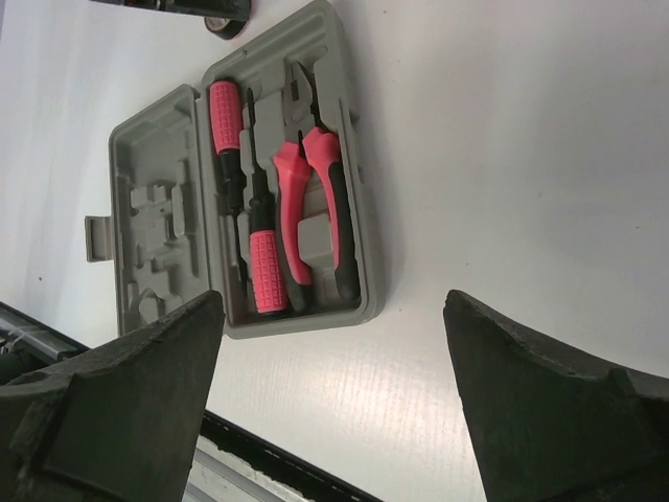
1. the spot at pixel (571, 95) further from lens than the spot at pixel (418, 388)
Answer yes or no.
No.
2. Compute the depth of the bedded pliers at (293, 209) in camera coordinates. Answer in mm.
258 millimeters.
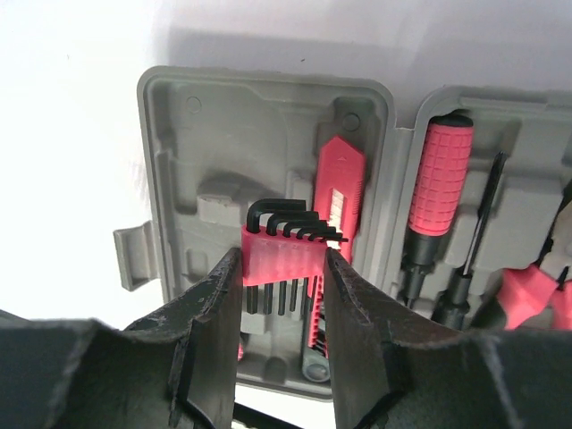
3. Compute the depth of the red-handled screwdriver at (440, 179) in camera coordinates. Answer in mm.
155 millimeters.
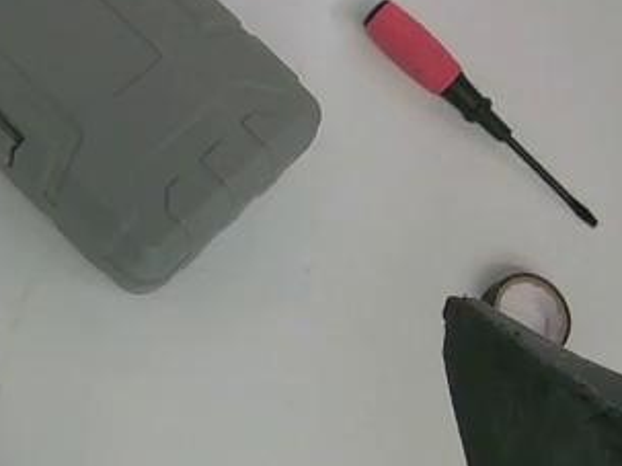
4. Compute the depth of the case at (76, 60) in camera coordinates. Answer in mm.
322 millimeters.
